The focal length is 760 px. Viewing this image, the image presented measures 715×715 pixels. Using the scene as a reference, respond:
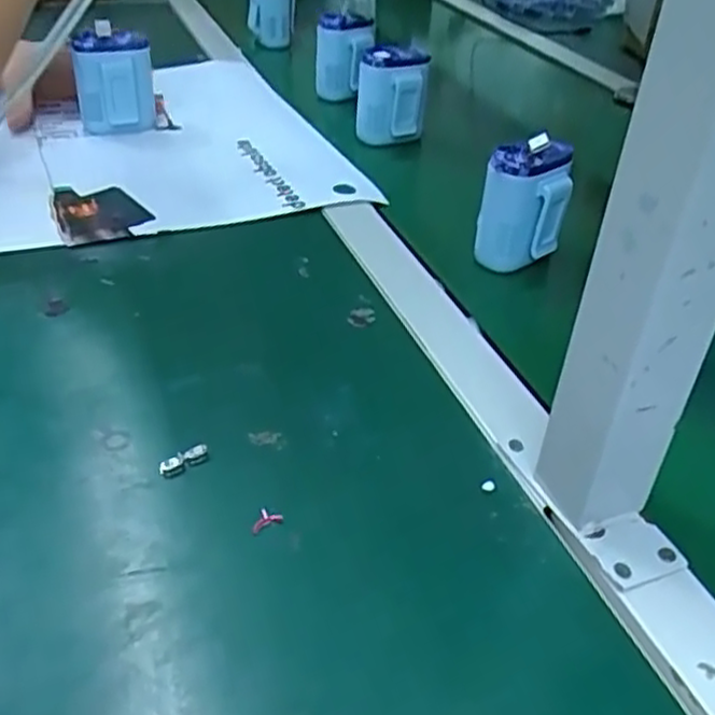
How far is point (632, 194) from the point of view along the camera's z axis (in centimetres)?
27.3

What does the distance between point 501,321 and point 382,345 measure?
0.401 ft

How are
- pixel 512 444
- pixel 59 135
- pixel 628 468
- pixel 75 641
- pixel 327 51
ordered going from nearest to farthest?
pixel 75 641
pixel 628 468
pixel 512 444
pixel 59 135
pixel 327 51

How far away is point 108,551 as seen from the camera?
327mm

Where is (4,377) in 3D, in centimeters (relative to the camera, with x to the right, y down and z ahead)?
(-19.8, 1.1, 42.6)

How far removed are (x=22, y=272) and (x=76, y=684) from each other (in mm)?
327

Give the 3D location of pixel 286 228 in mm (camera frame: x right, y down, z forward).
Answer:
(-54, -98, 583)

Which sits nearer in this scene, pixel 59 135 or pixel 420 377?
pixel 420 377

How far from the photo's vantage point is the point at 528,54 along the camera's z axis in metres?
1.148

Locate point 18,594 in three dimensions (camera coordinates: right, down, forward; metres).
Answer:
(-0.139, 0.097, 0.311)

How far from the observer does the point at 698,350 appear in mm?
300

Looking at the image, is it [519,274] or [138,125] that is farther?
[138,125]

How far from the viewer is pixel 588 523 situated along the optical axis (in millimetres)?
347

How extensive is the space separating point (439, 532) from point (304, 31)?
2.824 ft

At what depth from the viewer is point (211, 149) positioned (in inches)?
28.11

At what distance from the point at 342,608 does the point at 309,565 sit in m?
0.025

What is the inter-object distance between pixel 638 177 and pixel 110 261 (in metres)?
0.379

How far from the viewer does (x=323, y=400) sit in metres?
0.414

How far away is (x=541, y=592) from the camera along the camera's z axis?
0.324 metres

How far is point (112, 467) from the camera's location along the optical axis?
0.373 metres

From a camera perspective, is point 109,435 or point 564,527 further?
point 109,435

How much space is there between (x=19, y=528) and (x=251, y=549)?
0.345 ft

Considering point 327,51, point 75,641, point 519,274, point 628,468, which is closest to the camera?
point 75,641
